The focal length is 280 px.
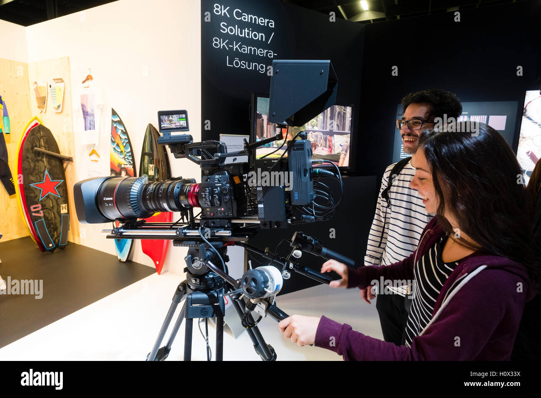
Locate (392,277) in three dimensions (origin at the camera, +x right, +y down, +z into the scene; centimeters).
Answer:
(48, 31, 112)

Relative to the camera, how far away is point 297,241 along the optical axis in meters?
1.15

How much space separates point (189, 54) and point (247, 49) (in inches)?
20.1

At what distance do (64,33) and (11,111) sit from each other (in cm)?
112

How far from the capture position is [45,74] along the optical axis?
3.38 meters

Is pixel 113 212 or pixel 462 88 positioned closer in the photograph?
pixel 113 212

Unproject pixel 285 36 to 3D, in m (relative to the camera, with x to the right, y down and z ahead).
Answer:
(0.15, -1.55, 2.68)

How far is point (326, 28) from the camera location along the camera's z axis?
2.88 meters

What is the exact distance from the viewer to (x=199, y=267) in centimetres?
123

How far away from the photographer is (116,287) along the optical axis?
2.65m

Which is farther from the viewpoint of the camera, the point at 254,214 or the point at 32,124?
the point at 32,124

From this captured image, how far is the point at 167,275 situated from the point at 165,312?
683 millimetres

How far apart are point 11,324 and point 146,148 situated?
5.70ft

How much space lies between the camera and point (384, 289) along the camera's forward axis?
1.25m

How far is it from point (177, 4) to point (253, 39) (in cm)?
70

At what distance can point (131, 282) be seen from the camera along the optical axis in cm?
276

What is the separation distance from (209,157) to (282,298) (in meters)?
1.85

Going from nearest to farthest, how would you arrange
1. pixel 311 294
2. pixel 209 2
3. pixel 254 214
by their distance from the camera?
pixel 254 214 → pixel 209 2 → pixel 311 294

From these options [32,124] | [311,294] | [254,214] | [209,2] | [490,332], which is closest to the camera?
[490,332]

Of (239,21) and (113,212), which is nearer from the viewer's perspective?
(113,212)

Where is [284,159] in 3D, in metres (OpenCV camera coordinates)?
(0.05, -0.15, 1.05)

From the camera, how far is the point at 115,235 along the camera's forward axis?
1.30 meters

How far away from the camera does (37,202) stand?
10.7ft
